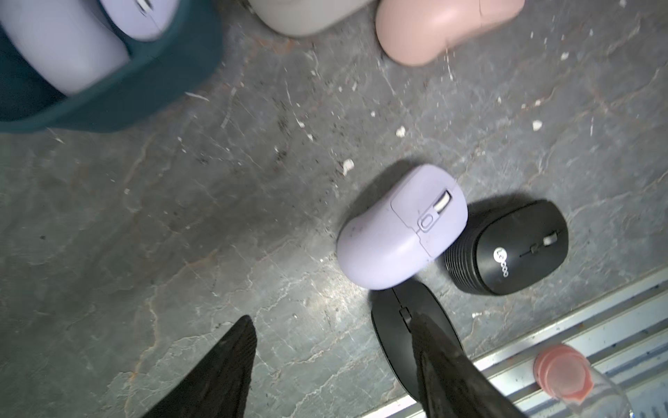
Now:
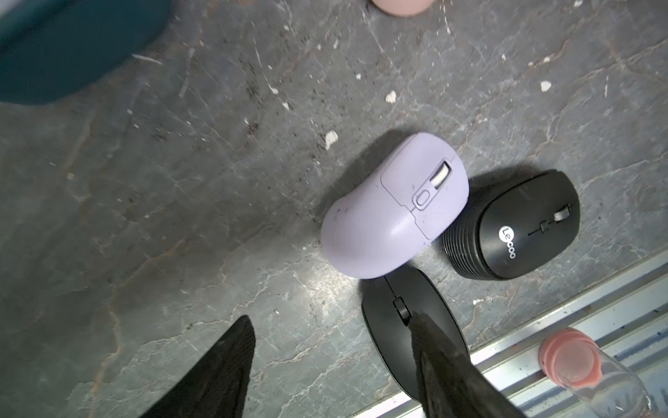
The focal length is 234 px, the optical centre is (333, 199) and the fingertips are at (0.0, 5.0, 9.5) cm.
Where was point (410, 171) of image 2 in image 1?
[416, 198]
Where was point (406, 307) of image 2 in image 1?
[411, 316]
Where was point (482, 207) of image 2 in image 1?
[479, 230]
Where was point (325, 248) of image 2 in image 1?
[340, 261]
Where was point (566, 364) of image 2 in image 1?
[558, 377]
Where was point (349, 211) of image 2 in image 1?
[362, 230]
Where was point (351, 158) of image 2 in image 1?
[365, 183]
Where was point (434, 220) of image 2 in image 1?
[436, 240]
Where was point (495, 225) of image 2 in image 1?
[490, 247]
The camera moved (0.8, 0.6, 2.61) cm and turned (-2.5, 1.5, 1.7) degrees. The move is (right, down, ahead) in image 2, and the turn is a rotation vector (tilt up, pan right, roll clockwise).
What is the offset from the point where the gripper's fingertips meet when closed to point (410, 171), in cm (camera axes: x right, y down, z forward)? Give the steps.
Match in image 1: (416, 198)
Lens distortion: small, but non-square pixels can throw off triangulation
Depth by eye ≈ 14.1 cm
Right of the camera = (x - centre x) · depth / focal length = (410 - 333) · 14.1 / 234 = 4.6 cm
Down from the camera = (y - centre y) · depth / focal length = (171 - 199) · 14.1 / 234 = -1.7 cm
From the fingertips = (right, down, depth) - fingertips = (4.6, -1.7, 14.1) - (0.0, 5.0, 9.5) = (4.6, -6.7, 4.6) cm
Between the fingers? no
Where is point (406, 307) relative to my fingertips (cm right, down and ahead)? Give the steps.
Match in image 1: (411, 316)
Lens distortion: small
Corrected for the turn = (411, 316) rotated by (2.5, -1.5, -1.7) degrees = (406, 300)
Parallax in y = 300 - 307 = -7 px, too small to triangulate
Depth by eye ≈ 16.1 cm
Right of the camera ≈ 5.1 cm
Down from the camera ≈ 6.9 cm
From the fingertips = (right, down, depth) - fingertips = (5.1, 6.9, 16.1) - (0.0, 5.0, 9.5) = (5.1, 1.9, 6.6) cm
Between the fingers? no
